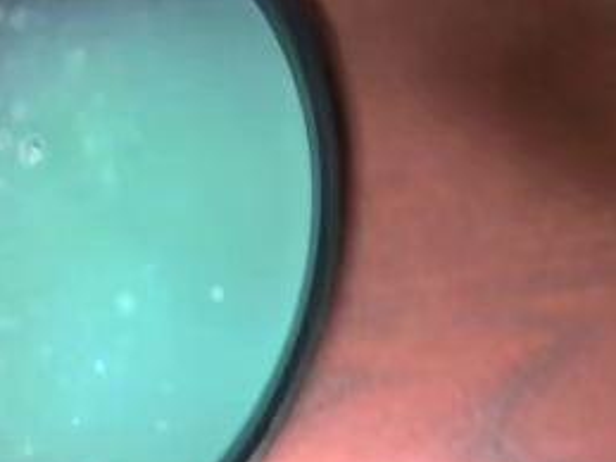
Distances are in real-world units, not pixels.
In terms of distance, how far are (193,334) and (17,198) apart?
0.361ft

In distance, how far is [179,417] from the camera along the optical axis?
321 mm

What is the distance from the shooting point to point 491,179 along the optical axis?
1.009ft

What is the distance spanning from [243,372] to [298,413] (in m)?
0.03

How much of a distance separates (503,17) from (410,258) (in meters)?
0.11

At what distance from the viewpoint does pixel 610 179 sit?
0.30 meters

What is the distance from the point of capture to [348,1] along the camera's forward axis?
0.33 m

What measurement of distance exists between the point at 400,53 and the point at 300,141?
57 mm

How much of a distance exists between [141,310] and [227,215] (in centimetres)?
5.5

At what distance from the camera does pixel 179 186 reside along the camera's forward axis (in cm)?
33.7

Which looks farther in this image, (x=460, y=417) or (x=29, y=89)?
(x=29, y=89)

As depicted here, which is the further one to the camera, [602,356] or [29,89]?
[29,89]

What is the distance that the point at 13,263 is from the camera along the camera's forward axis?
353 mm

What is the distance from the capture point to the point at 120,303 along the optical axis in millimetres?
336

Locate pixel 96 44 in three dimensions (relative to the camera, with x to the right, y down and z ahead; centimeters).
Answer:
(-10.1, -8.9, 35.9)

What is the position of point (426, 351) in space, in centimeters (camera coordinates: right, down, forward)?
(4.6, 4.6, 30.5)

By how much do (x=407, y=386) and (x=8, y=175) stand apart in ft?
0.68

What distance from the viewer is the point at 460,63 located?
12.48 inches

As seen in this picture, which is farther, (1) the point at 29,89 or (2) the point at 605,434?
(1) the point at 29,89

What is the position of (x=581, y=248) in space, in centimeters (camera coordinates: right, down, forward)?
(10.3, 0.6, 29.6)

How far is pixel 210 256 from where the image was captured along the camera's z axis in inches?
12.91
